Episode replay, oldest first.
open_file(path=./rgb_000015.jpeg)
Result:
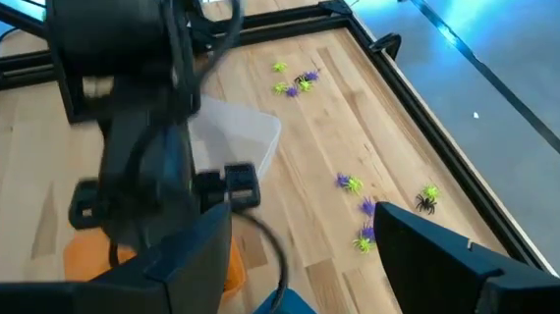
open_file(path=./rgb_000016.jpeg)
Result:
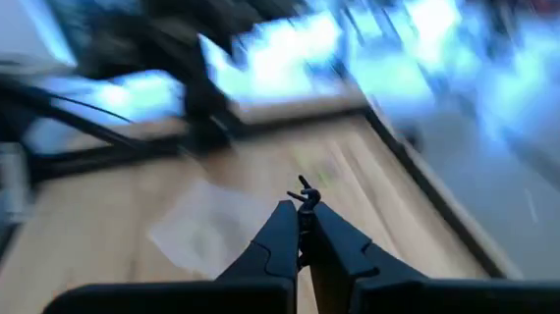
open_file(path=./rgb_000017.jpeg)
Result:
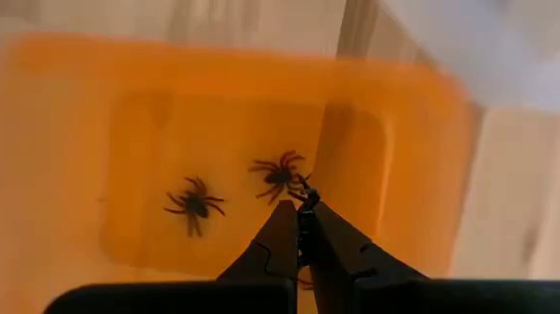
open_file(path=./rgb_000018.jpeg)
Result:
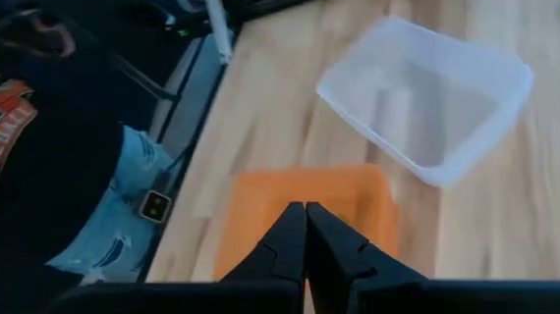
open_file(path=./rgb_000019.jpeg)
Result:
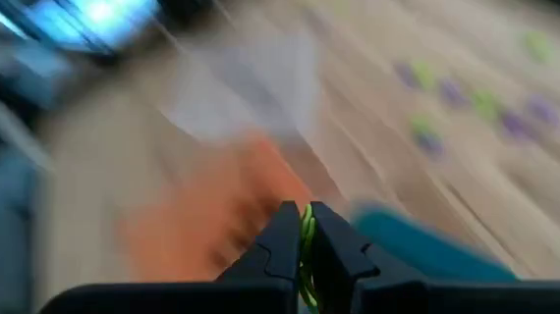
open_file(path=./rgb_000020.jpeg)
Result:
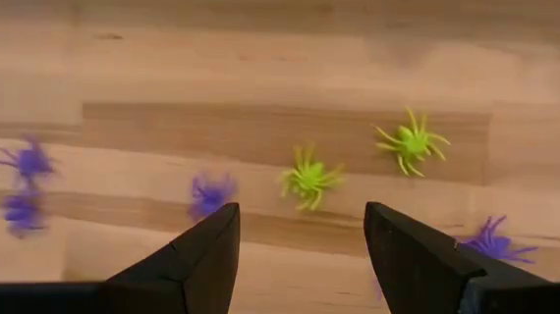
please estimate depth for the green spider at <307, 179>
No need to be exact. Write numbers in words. seven inches
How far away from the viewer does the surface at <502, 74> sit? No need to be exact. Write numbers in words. six inches
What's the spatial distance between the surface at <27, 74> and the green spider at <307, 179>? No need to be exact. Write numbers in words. seven inches
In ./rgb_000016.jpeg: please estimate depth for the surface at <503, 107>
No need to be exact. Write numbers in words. ninety-one inches
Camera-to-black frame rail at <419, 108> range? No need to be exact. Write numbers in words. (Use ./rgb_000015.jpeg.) twenty-two inches
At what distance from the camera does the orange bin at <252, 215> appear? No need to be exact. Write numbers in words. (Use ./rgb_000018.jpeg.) seventeen inches
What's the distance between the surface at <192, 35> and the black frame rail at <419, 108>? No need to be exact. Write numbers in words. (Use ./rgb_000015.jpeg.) eighteen inches
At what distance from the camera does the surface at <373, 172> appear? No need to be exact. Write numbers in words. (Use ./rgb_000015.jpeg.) twenty inches
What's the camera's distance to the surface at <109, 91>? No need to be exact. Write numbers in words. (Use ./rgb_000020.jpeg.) seven inches
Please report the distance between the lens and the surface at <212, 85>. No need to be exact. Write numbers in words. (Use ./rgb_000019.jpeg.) twenty inches
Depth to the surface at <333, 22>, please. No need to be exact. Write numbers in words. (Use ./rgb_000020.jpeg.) seven inches
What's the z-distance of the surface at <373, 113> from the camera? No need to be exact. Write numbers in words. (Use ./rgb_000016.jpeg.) thirty inches
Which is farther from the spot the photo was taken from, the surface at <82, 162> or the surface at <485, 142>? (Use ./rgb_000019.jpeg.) the surface at <82, 162>
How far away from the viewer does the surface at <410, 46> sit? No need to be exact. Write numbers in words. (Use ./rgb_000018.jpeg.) fifteen inches
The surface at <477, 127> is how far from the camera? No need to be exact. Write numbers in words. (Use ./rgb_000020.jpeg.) six inches
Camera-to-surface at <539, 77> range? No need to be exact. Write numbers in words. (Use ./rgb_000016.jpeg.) one hundred two inches
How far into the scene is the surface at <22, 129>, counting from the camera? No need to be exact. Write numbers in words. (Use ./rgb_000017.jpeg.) seven inches
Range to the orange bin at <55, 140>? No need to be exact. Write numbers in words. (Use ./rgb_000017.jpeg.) seven inches
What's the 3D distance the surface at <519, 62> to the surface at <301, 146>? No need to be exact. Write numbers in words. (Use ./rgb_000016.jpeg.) one hundred twenty inches
